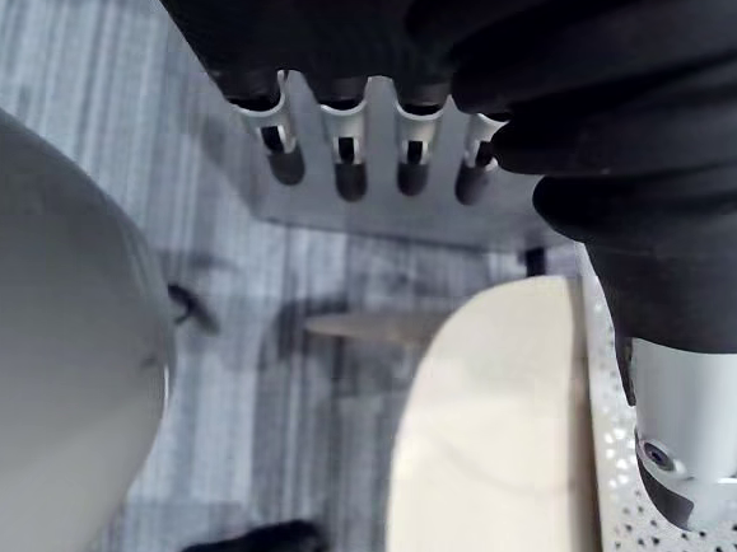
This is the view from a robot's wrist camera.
[request] what is distance of the spot at pixel (320, 416) to the camera
(in centimetres) Just the number.
[reply] 59.1
[request] what is distance of the spot at pixel (376, 520) to the camera
(in centimetres) Just the number.
[reply] 59.2
[request] what is distance of the spot at pixel (73, 209) to the camera
(in centimetres) Just the number.
[reply] 15.7
[request] what is distance of the spot at pixel (382, 406) to the camera
(in centimetres) Just the number.
[reply] 62.8
